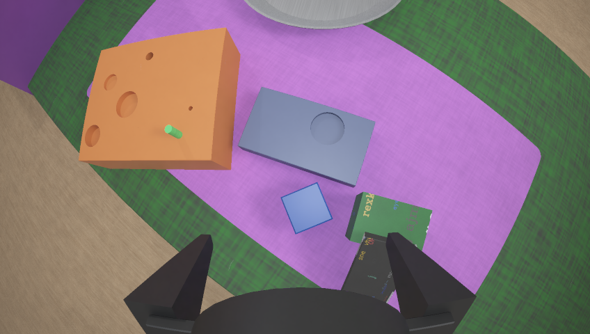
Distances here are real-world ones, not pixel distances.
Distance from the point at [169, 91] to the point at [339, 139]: 17.8 centimetres
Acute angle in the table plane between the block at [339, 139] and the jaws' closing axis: 20 degrees
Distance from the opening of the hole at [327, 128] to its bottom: 0.4 centimetres
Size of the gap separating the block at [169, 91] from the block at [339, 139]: 1.2 centimetres
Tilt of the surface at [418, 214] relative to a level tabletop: 0 degrees
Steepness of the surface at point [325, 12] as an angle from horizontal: 0 degrees
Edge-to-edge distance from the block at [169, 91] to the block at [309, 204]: 6.7 centimetres
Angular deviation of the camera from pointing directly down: 10 degrees
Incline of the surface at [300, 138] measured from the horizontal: 0 degrees
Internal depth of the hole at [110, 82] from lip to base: 0.4 centimetres
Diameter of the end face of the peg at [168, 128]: 0.8 centimetres
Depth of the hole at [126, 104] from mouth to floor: 0.8 centimetres
